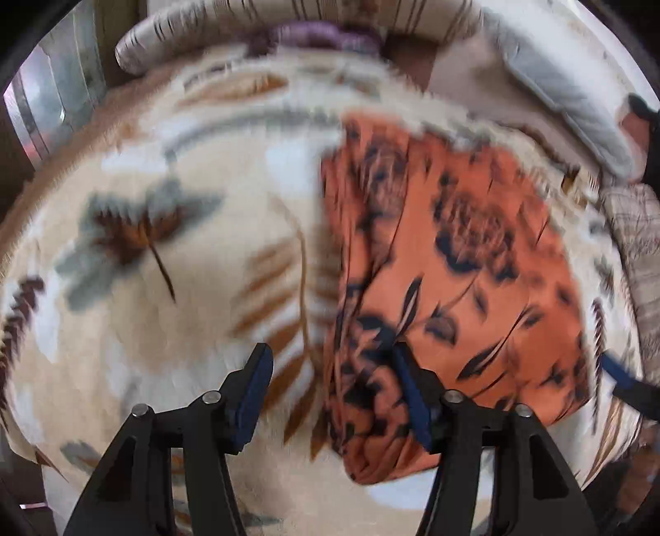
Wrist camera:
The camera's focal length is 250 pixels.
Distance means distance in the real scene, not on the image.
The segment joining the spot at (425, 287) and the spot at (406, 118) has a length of 30.2 centimeters.
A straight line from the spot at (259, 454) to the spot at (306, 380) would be 4.9 centimeters long.
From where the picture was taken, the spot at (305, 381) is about 12.8 centimeters away.
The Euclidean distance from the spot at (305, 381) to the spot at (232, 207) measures 13.0 centimeters.
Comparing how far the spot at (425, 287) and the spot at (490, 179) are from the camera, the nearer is the spot at (425, 287).
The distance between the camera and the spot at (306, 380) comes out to 12.8 centimeters.
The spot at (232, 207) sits 17.2 centimeters from the camera.
